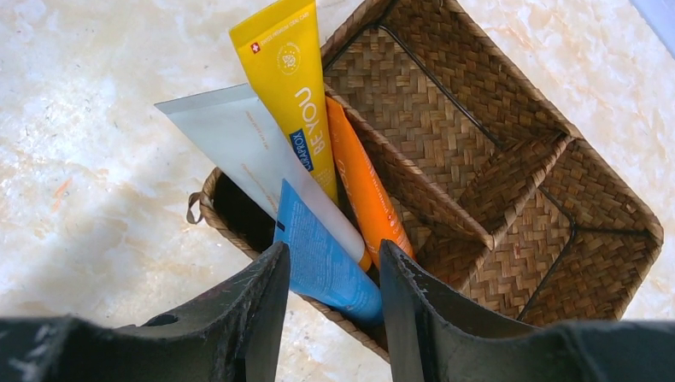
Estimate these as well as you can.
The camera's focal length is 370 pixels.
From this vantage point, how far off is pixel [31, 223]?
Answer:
around 23.6 centimetres
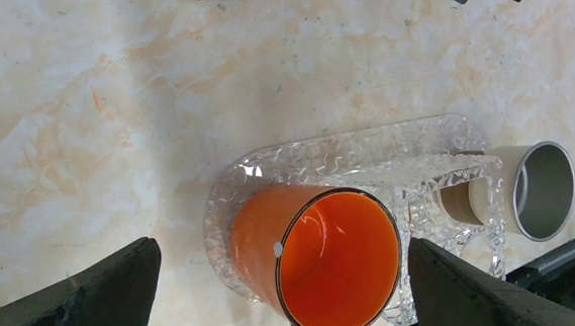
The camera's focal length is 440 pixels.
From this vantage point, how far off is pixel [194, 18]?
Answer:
around 29.9 centimetres
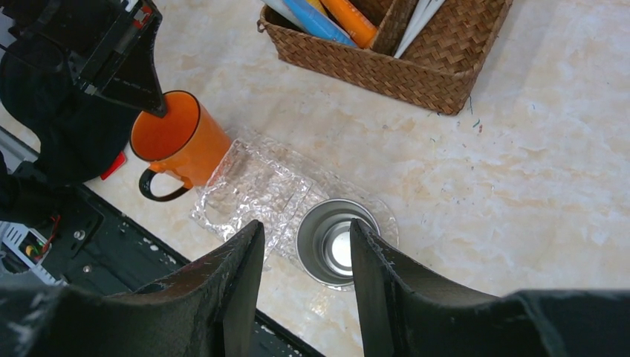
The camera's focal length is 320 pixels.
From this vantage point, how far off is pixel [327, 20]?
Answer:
around 36.7 centimetres
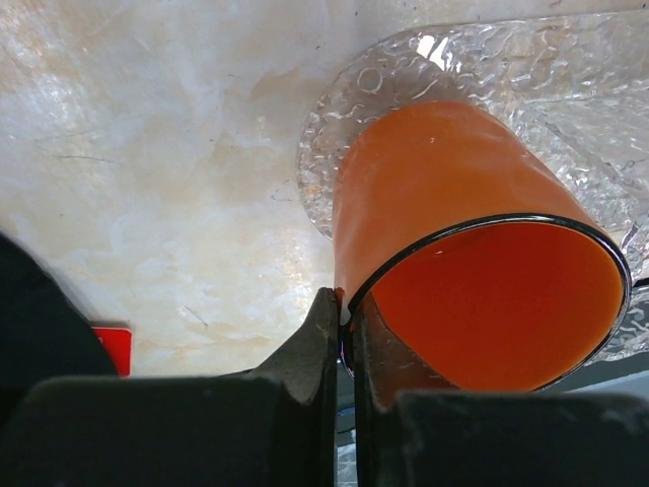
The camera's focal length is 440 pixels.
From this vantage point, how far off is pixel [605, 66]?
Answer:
around 18.9 centimetres
